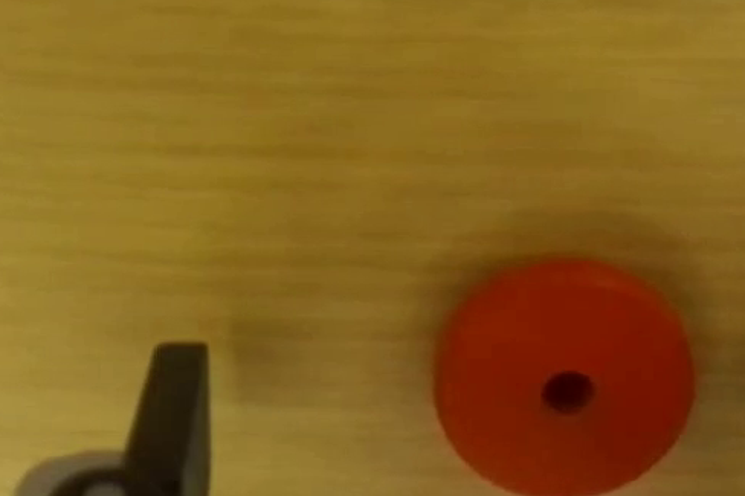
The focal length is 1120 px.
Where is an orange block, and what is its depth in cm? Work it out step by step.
Position in the image: (564, 345)
Edge pixels: (434, 378), (695, 378)
Size in pixels = 695 - 434 = 261 px
Real size ≈ 3.7 cm
Distance = focal length * real size / size in pixels = 1120 * 3.7 / 261 = 15.9 cm
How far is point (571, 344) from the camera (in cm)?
15.9
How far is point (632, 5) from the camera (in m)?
0.151
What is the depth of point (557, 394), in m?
0.165
